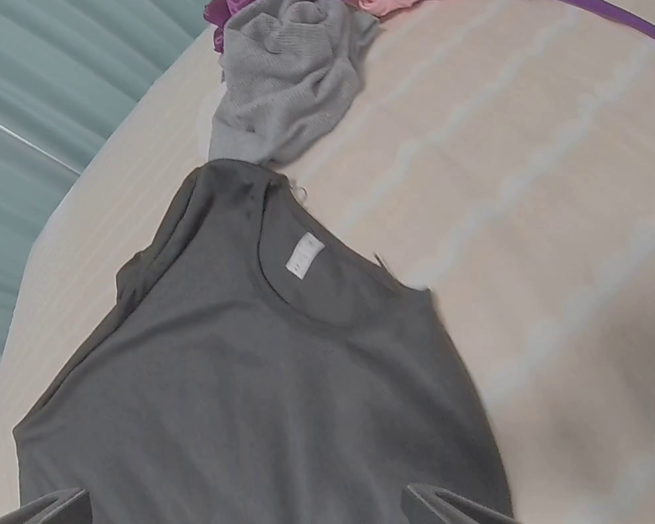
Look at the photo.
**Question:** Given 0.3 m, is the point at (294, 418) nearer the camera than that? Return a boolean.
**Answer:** true

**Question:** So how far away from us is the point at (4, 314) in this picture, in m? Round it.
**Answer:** 1.53

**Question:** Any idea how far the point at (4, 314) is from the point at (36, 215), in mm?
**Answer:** 861

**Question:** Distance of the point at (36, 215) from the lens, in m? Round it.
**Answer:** 1.32

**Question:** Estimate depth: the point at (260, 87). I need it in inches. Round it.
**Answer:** 12

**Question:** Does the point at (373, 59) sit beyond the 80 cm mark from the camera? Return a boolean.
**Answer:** false

